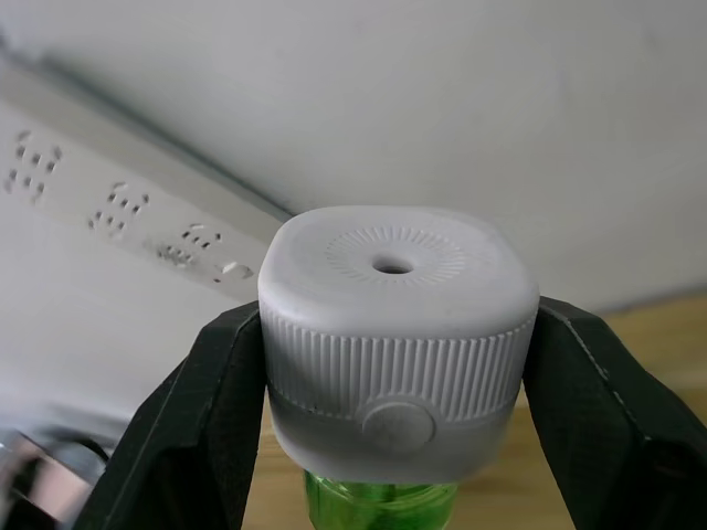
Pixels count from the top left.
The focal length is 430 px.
1. How wide do my fingers need to spread to hold the small white rounded plastic heater?
A) 1.0 inches
B) 1.9 inches
B
2. What's the range from the camera to the small white rounded plastic heater?
A) 2.8 inches
B) 1.3 inches
A
